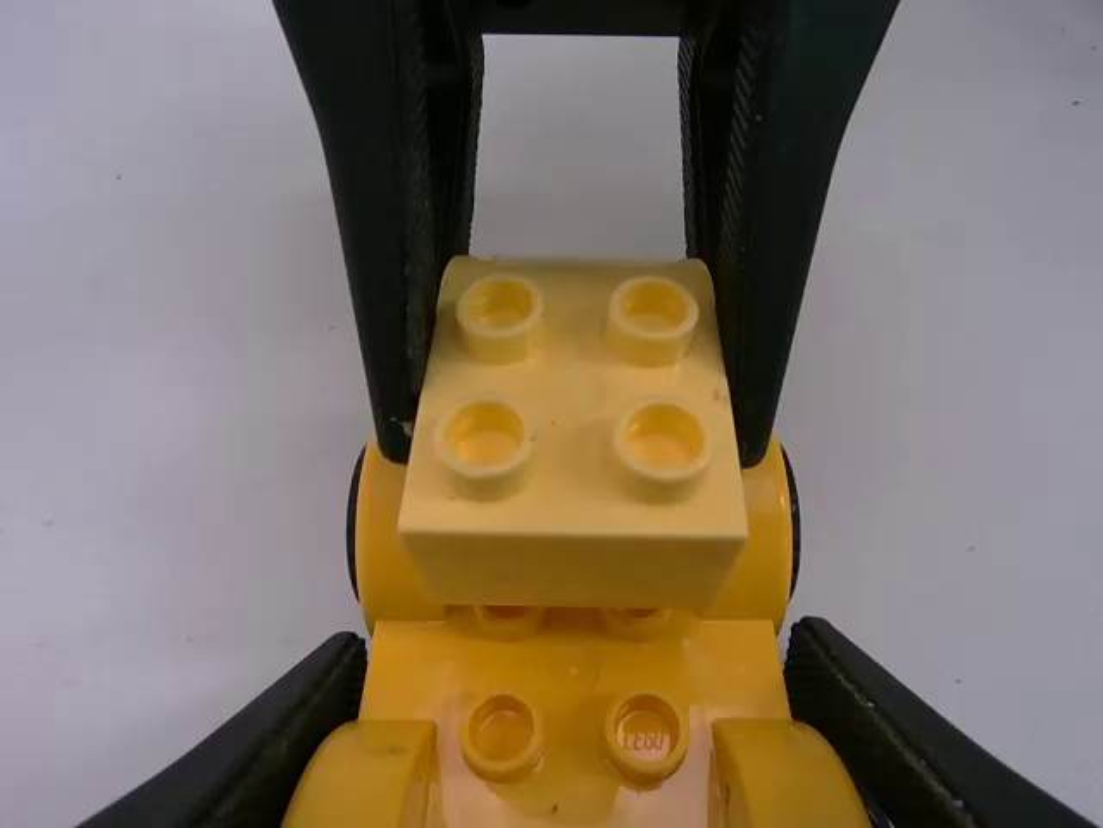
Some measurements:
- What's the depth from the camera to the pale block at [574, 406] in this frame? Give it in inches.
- I'd say 2.8 inches.
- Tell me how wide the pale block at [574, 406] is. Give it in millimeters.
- Close to 33 millimeters.
